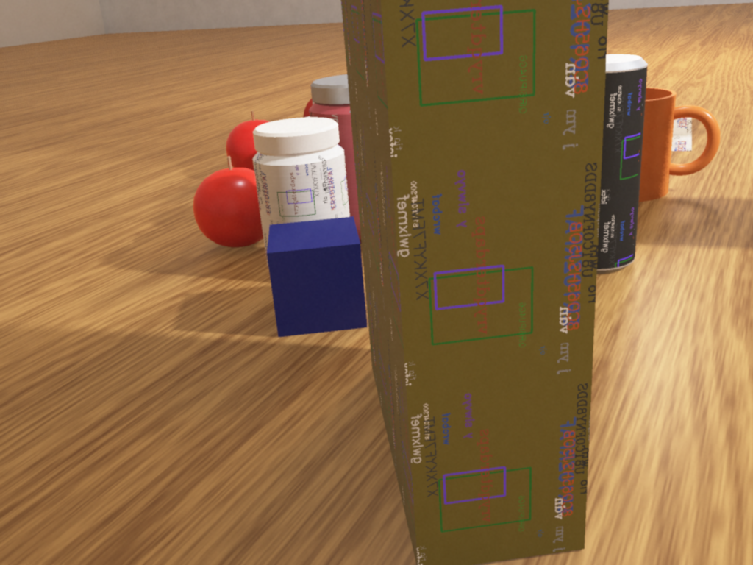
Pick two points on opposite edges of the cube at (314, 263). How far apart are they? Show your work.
Actual size ≈ 7.1 cm
Edge pixels: (310, 221), (322, 332)
Apparent size = √((322 − 310)² + (332 − 221)²) = 112 px
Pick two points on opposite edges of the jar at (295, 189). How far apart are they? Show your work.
Actual size ≈ 6.0 cm
Edge pixels: (258, 195), (346, 183)
Apparent size = √((346 − 258)² + (195 − 183)²) = 89 px
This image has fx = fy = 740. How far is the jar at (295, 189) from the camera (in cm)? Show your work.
Distance from the camera = focal length × actual size / apparent size = 740 × 6.0 / 89 = 49.9 cm
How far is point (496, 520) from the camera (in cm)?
25.0
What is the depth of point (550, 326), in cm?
22.5
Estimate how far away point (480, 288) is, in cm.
21.7
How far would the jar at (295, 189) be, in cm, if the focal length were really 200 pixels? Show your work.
Distance from the camera = focal length × actual size / apparent size = 200 × 6.0 / 89 = 13.5 cm
